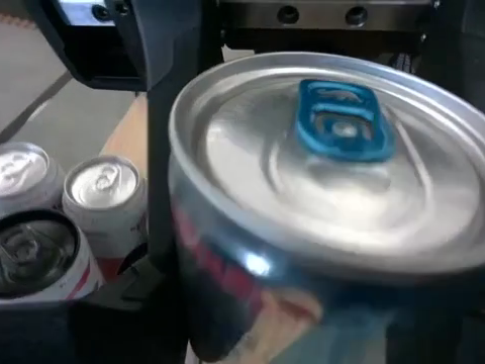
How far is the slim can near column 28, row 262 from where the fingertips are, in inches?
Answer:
5.6 inches
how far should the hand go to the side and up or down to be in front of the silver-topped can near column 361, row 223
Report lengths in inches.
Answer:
right: 0.4 inches / up: 1.1 inches
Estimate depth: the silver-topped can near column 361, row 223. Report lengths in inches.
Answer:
2.3 inches
